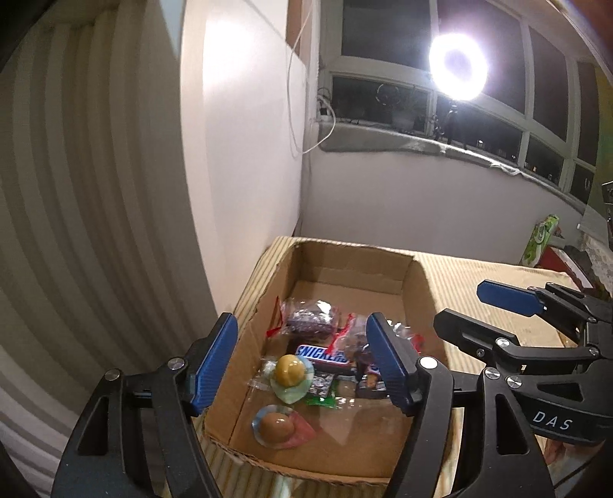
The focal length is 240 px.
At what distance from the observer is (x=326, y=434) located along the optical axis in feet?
0.502

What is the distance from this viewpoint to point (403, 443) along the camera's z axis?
0.140 metres

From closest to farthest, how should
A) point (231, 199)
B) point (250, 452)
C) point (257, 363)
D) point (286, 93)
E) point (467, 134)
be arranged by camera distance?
point (250, 452) → point (257, 363) → point (231, 199) → point (286, 93) → point (467, 134)

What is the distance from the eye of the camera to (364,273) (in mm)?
306

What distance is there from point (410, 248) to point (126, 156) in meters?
0.914

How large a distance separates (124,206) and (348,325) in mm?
243

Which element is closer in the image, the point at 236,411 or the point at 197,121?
the point at 197,121

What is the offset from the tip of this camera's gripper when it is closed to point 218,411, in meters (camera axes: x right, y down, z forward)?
(-0.059, 0.076, 0.002)

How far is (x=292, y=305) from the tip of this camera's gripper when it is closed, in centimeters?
11.5

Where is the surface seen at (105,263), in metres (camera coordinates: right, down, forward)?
(-0.216, 0.009, 0.194)

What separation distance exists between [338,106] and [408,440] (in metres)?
1.560

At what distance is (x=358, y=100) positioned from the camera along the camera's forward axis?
1.199 metres

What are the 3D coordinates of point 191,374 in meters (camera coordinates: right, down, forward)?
(-0.039, 0.042, 0.069)

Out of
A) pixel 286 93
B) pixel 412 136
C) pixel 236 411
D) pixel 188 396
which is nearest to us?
pixel 188 396

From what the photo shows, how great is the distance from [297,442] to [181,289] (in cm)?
17.6

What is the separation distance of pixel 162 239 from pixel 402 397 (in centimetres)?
20.2

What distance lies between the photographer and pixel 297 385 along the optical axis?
0.590 feet

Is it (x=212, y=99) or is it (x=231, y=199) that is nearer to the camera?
(x=212, y=99)

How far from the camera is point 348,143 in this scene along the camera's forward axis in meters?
0.688

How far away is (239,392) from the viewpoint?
0.550 feet

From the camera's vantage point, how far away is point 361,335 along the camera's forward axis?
0.680 ft

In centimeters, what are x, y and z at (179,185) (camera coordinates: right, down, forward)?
(-8.8, -5.0, 14.7)

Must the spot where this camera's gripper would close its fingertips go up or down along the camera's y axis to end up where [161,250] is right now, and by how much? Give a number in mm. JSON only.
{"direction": "up", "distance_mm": 39}

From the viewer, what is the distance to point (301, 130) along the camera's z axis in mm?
634

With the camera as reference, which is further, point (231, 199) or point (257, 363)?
point (231, 199)

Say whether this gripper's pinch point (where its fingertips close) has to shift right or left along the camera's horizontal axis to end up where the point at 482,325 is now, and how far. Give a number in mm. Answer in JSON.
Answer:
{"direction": "right", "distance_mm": 91}

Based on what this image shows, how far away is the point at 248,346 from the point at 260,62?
344 millimetres
